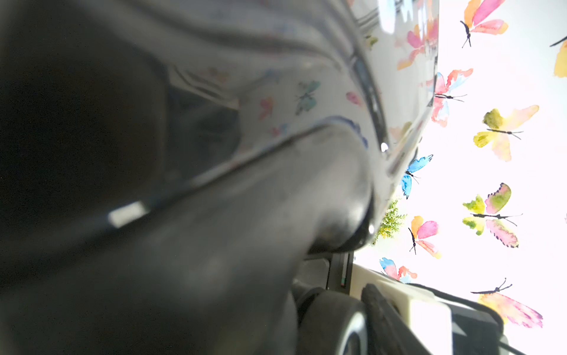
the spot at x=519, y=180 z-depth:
47.4 centimetres.
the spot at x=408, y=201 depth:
62.7 centimetres.
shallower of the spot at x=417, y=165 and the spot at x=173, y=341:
The spot at x=173, y=341.
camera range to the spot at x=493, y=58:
49.0 centimetres.
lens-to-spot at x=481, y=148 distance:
51.7 centimetres.
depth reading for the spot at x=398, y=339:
6.3 centimetres.
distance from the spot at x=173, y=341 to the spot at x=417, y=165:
70.8 centimetres.
